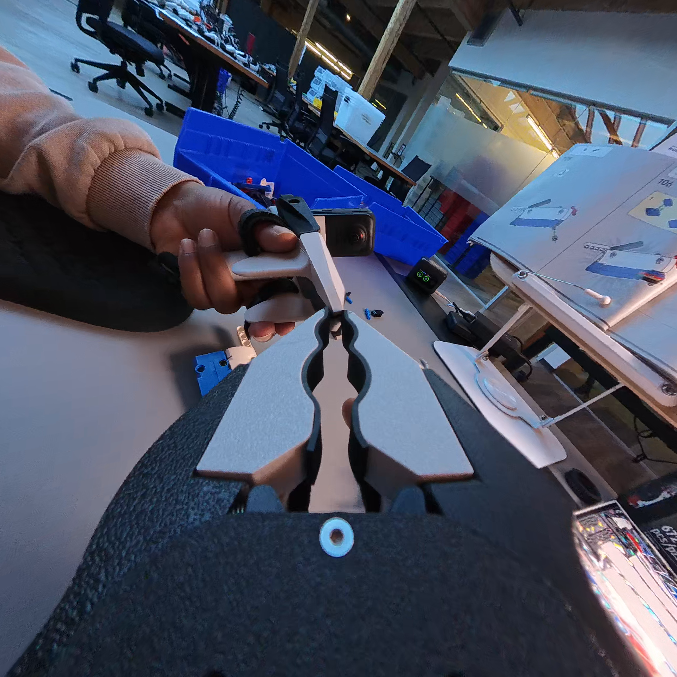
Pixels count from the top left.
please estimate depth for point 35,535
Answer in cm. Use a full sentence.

The camera sees point 35,535 at a depth of 12.6 cm.

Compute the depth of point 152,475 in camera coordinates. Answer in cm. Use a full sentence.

The depth of point 152,475 is 6.3 cm.

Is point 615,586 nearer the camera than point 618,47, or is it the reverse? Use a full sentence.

Comparing how far point 615,586 and point 618,47 are from the camera, the nearer is point 615,586.

